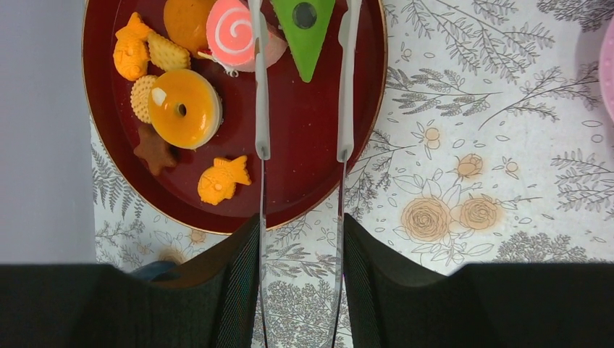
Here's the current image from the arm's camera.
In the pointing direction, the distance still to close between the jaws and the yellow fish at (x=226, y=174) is 109 millimetres.
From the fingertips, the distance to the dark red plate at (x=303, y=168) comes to 138 millimetres.
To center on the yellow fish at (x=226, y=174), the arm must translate left.
